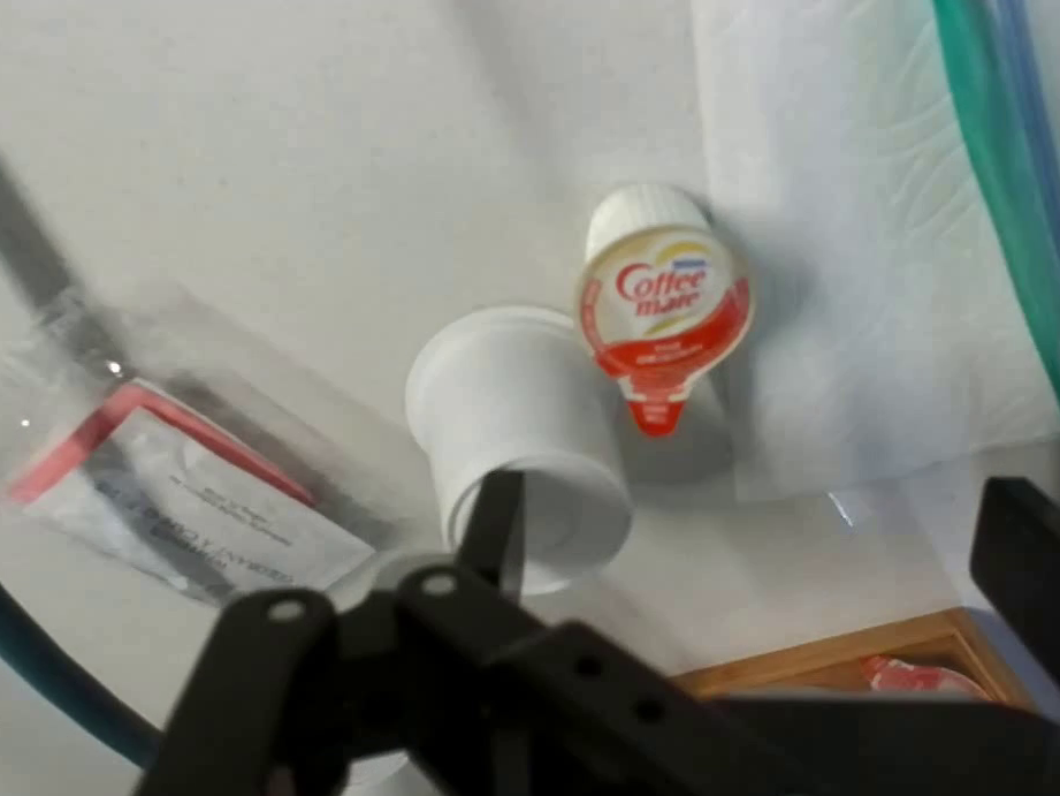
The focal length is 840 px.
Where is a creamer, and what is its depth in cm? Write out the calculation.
Position in the image: (665, 298)
Edge pixels: (599, 205), (707, 372)
Span in the image = sqrt((707 - 599)^2 + (372 - 205)^2) = 199 px
Real span: about 4.1 cm
Depth = focal length * real span / span in the image = 840 * 4.1 / 199 = 17.3 cm
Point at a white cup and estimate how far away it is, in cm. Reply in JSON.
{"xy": [509, 426], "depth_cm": 15.8}
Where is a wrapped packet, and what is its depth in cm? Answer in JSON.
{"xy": [203, 495], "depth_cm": 18.8}
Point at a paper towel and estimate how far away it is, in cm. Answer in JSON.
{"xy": [836, 346], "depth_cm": 20.4}
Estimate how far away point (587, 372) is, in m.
0.180
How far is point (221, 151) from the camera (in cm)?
15.5
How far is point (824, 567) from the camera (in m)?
0.256
